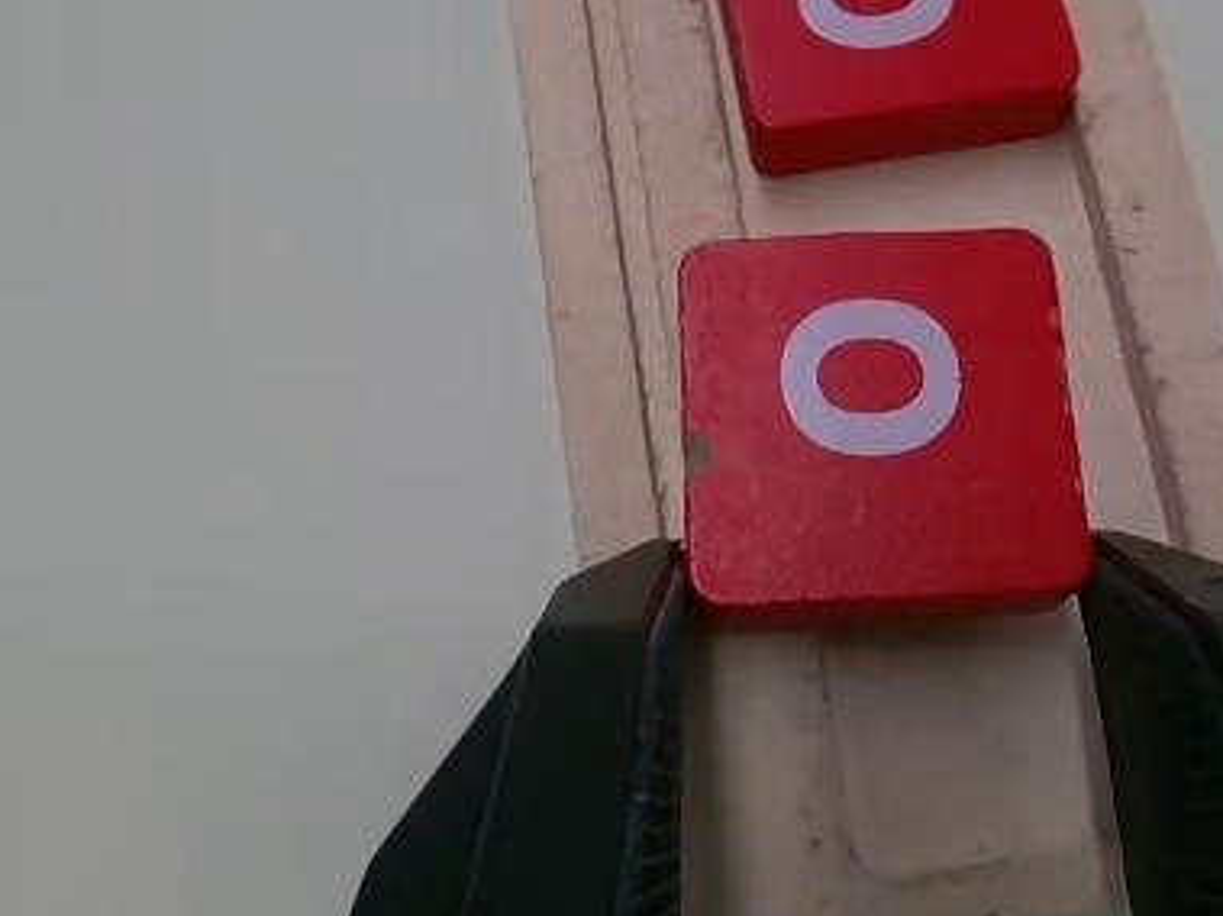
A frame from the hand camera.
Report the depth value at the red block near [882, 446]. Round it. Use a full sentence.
Seen from the camera, the red block near [882, 446] lies at a depth of 9 centimeters.
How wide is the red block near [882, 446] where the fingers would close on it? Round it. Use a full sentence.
In reality, the red block near [882, 446] is 3 centimeters wide.
